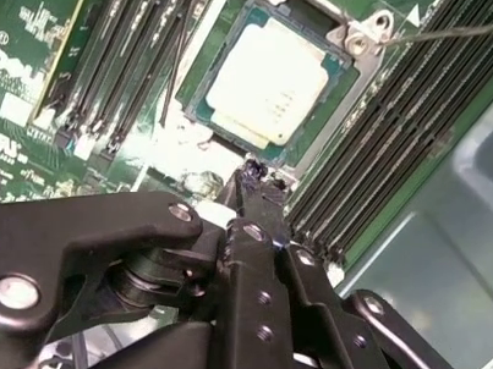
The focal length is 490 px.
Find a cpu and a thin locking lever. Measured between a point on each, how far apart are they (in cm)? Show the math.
Cpu: at (272, 80), depth ~ 20.7 cm
Thin locking lever: at (449, 29), depth ~ 20.1 cm
Difference across the image ~ 7.7 cm
Depth difference = 20.7 - 20.1 = 0.6 cm
Straight-line distance = sqrt(difference across the image**2 + depth difference**2) = sqrt(7.7**2 + 0.6**2) = 7.7 cm
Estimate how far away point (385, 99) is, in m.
0.215
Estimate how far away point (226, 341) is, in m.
0.079
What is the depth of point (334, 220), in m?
0.242
